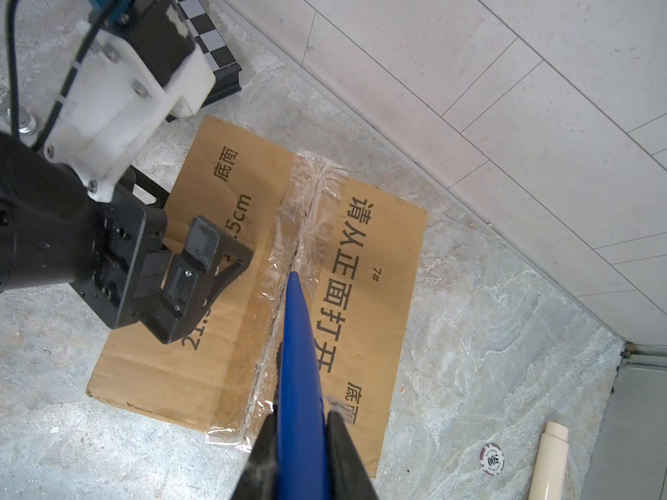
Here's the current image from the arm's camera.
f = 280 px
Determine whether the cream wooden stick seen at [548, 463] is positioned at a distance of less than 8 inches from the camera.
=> No
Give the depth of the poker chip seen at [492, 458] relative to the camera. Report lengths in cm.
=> 44.0 centimetres
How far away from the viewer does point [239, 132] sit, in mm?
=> 230 millimetres
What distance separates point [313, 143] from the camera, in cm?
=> 46.4 centimetres
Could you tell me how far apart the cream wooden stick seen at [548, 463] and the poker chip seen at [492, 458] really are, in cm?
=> 8.0 centimetres
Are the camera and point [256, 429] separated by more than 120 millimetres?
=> Yes
